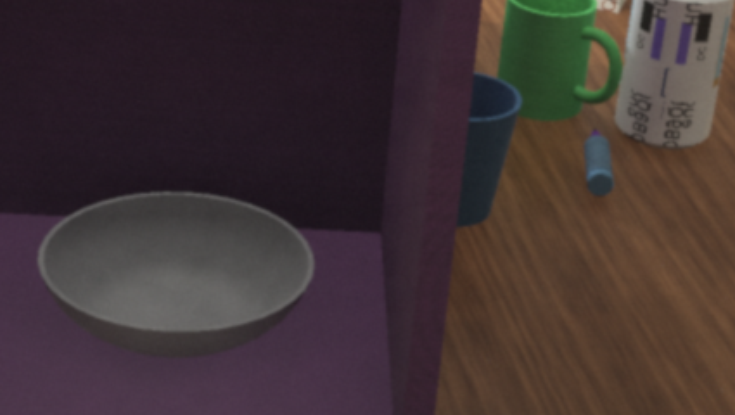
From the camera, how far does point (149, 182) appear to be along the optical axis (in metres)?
1.160

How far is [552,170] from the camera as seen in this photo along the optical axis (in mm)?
1315

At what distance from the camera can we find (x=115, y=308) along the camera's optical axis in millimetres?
1072

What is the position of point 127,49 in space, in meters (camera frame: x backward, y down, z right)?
(-1.115, -0.096, -0.145)

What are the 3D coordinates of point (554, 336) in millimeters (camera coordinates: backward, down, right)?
(-1119, 79, 115)

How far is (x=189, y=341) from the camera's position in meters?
0.992

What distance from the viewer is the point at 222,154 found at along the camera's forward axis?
1.151 m

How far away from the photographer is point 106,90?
1.128 meters

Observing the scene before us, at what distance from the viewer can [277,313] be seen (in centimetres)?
101.3

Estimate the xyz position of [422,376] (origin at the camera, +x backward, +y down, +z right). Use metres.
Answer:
(-0.928, 0.086, 0.028)

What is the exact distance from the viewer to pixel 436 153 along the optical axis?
2.842 feet

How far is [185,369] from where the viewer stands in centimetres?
103.0

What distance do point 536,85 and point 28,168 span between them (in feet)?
1.346
